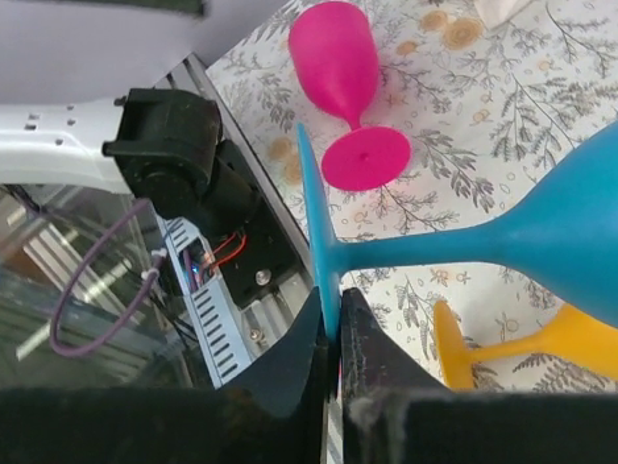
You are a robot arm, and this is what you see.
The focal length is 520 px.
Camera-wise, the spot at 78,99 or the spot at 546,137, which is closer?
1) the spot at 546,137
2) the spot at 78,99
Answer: 1) the spot at 546,137
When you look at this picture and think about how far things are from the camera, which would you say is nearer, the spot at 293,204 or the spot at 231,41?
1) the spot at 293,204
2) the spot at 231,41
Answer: 1) the spot at 293,204
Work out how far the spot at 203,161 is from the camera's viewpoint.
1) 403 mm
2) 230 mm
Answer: 1) 403 mm
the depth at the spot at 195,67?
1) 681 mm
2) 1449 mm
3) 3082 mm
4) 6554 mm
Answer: 1) 681 mm
